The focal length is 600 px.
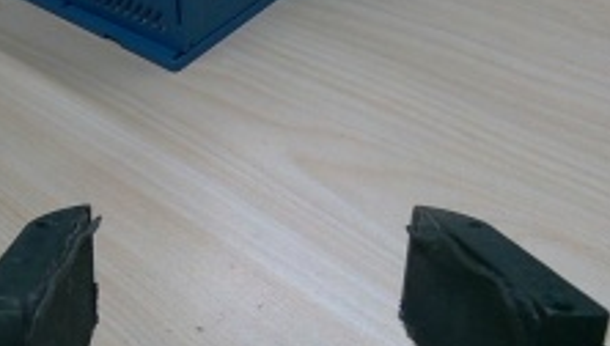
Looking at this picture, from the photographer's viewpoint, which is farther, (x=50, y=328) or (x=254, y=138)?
(x=254, y=138)

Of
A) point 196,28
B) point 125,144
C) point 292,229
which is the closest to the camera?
point 292,229

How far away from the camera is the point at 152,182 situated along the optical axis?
0.24 meters

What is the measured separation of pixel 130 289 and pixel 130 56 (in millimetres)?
139

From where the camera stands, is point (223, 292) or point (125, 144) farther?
point (125, 144)

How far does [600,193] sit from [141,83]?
0.20 m

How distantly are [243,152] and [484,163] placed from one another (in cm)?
9.9

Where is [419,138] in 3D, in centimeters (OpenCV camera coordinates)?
(4.7, -1.4, 26.8)

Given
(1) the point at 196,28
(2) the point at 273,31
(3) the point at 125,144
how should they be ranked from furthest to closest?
1. (2) the point at 273,31
2. (1) the point at 196,28
3. (3) the point at 125,144

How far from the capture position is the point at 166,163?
24.5 centimetres

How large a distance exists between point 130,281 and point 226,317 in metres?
0.04

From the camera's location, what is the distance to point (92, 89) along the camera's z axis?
0.898 feet

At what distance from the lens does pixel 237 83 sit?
28.5 cm

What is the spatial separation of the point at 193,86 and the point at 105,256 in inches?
4.09

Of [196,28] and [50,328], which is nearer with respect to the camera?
[50,328]

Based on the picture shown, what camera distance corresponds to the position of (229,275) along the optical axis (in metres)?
0.21

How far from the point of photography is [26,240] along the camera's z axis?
0.264ft

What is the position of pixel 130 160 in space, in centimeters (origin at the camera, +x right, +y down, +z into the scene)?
(-7.3, -0.5, 24.4)

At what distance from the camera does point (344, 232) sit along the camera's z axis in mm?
228

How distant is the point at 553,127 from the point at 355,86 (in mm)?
85

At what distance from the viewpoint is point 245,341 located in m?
0.19

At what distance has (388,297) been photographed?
0.687ft

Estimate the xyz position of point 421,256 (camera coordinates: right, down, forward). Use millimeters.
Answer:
(18, 14, 100)
